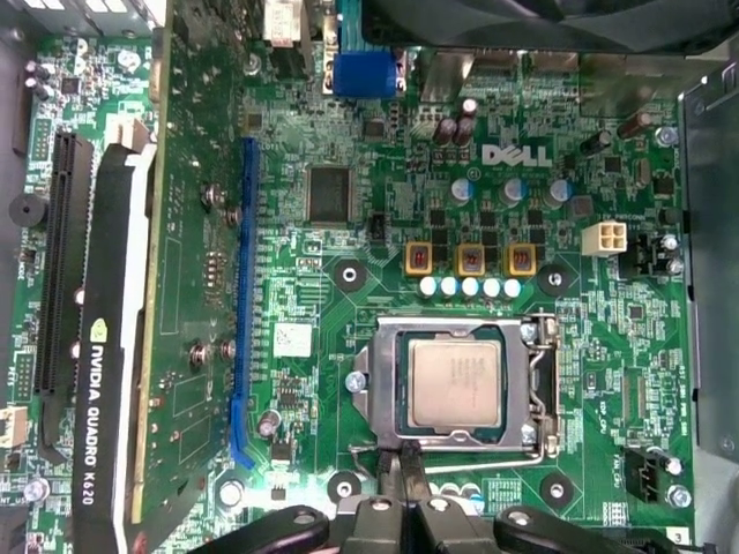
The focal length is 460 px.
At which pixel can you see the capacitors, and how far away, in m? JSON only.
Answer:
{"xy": [468, 287], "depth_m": 0.159}

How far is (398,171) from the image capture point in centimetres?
17.0

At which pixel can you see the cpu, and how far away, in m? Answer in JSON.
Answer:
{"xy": [458, 387], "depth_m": 0.159}

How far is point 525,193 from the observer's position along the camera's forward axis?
170 mm

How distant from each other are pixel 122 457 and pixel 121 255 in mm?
41

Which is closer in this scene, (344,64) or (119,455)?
(119,455)

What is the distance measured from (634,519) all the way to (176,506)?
15.4cm

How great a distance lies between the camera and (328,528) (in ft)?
0.30

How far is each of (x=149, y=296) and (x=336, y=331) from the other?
0.08 meters

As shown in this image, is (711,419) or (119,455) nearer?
(119,455)

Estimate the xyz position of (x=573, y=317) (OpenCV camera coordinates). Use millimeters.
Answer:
(75, 13, 167)

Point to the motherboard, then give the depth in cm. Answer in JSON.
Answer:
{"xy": [348, 208], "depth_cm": 16.8}

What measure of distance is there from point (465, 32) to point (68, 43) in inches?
5.93

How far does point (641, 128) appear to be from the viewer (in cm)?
16.6

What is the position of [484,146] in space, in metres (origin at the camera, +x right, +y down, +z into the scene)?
(0.043, -0.052, 0.172)

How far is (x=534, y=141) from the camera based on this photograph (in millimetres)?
173

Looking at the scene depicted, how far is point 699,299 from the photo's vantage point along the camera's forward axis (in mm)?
174

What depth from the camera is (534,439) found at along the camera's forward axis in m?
0.16

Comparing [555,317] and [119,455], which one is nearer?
[119,455]

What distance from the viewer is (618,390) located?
0.17 meters

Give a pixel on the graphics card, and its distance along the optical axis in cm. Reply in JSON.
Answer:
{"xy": [110, 347], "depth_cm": 9.2}
